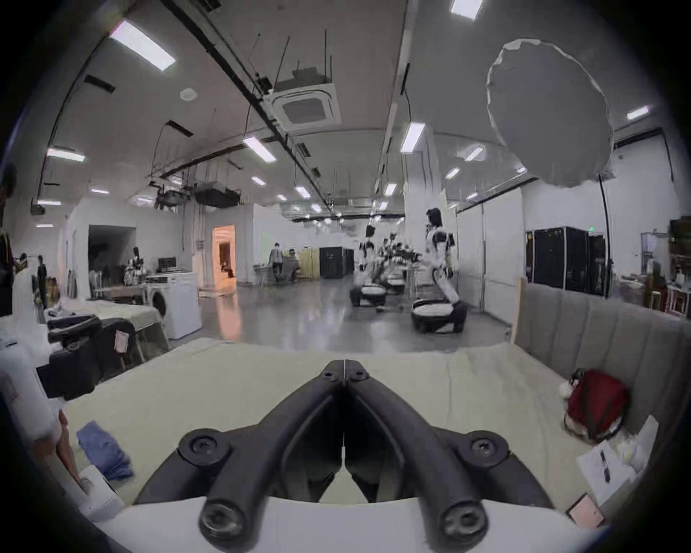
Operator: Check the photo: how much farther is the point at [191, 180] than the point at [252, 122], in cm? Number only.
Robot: 156
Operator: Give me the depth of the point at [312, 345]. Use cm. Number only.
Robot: 224
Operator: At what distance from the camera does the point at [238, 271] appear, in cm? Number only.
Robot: 684
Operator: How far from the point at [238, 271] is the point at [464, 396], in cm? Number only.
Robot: 766
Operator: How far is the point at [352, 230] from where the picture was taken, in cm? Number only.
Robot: 840
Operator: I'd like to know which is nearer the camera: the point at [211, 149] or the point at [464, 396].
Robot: point at [464, 396]
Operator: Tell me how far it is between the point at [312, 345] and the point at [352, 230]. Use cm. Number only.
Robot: 677
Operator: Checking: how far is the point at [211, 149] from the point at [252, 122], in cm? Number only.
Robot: 207
